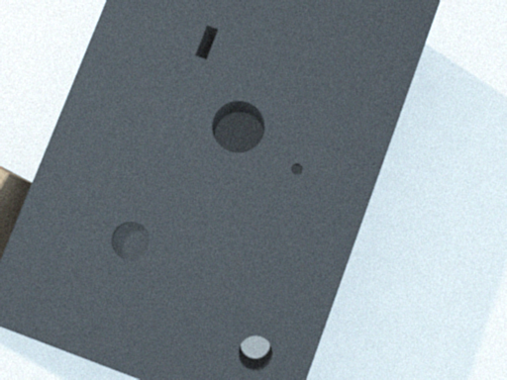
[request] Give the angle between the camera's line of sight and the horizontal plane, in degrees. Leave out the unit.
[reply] 83
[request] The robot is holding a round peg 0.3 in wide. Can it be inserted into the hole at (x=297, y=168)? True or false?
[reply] False
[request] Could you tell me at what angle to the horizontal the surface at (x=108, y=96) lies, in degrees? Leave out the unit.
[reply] 0
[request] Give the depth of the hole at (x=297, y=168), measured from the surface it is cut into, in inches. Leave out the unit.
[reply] 0.2
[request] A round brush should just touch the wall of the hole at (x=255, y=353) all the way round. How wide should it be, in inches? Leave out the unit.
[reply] 0.5
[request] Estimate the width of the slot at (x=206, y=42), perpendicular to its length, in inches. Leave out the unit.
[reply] 0.2
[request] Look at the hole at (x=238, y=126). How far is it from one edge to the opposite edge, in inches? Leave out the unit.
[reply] 0.9
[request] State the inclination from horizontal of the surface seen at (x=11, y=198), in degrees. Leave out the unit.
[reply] 90
